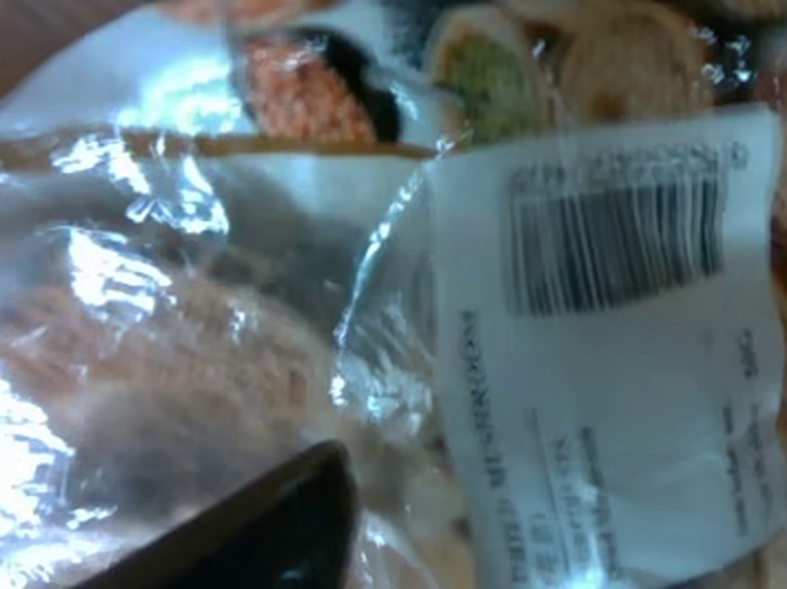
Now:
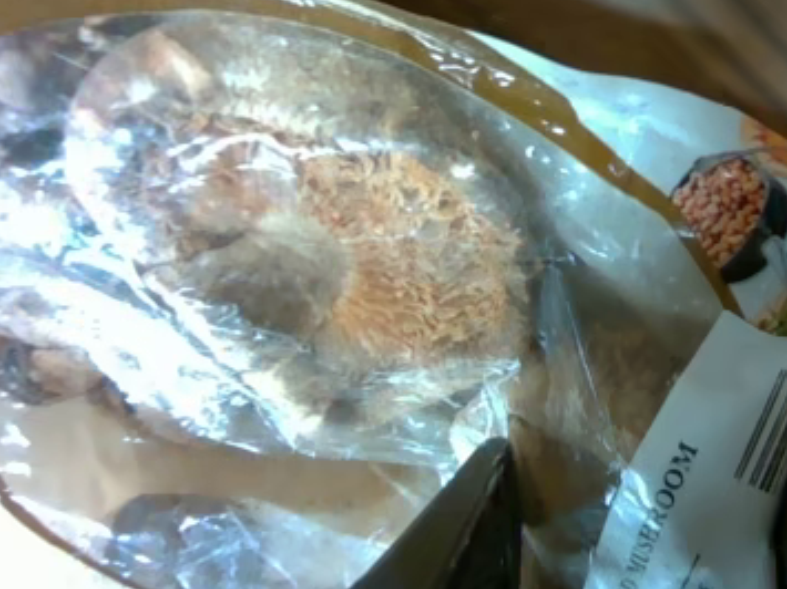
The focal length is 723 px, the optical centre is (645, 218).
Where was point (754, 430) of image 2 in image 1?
moved
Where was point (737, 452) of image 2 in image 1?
moved
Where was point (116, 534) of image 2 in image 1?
out of view
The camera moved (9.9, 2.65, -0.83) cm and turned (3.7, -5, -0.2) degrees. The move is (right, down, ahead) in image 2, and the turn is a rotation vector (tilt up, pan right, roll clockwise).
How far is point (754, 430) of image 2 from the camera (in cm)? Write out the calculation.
Same point in image 1: it moved, so can't triangulate
Depth by eye ~ 7.9 cm
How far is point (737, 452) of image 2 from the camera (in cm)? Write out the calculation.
Same point in image 1: it moved, so can't triangulate
Depth by eye ~ 7.8 cm
